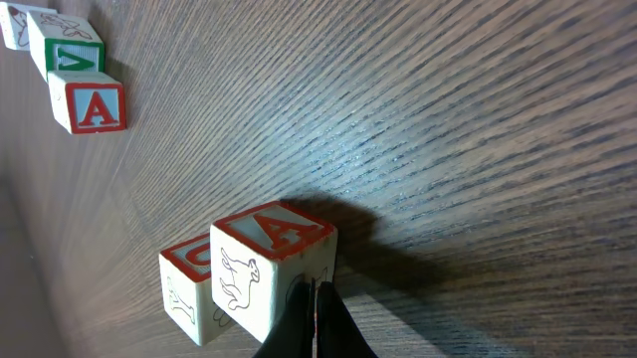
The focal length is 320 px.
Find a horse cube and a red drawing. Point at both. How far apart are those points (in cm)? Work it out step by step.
Horse cube: pixel (67, 45), depth ~ 18.4 cm
Red drawing: pixel (54, 20), depth ~ 18.9 cm
Gap in the image plane ~ 2.0 cm
Depth gap = 18.9 - 18.4 = 0.5 cm
Total distance = sqrt(gap in the image plane**2 + depth gap**2) = sqrt(2.0**2 + 0.5**2) = 2.1 cm
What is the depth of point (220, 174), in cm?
14.6
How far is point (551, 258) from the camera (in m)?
0.070
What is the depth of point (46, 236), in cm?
48.7
